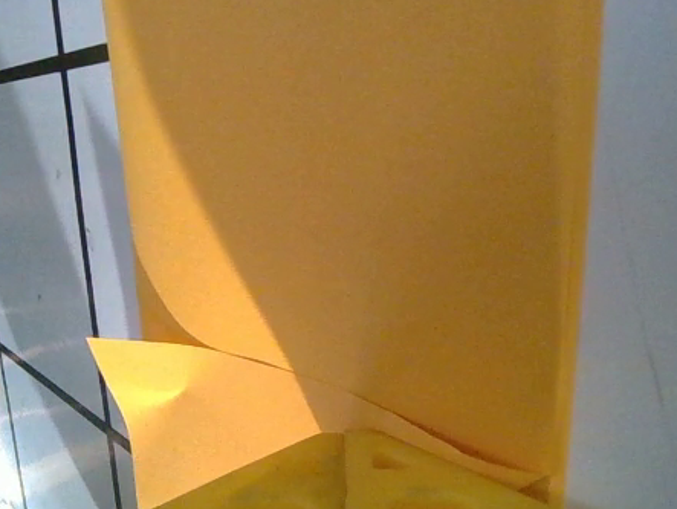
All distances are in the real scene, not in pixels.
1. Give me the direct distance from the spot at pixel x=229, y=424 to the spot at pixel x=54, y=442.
approx 0.12 m
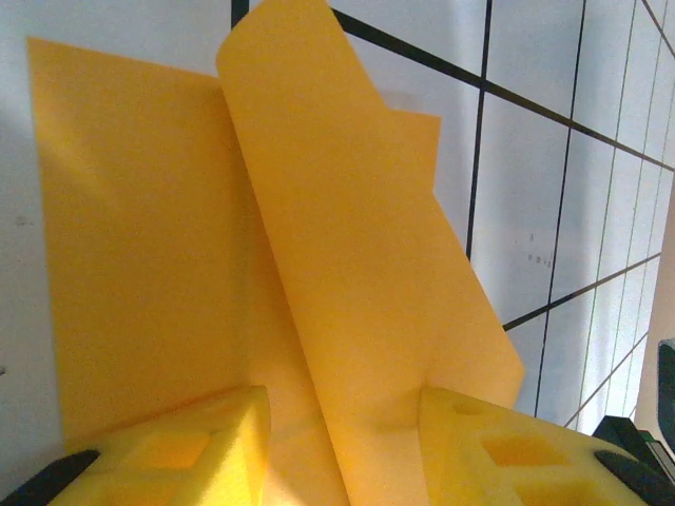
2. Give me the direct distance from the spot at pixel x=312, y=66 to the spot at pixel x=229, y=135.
approx 0.02 m
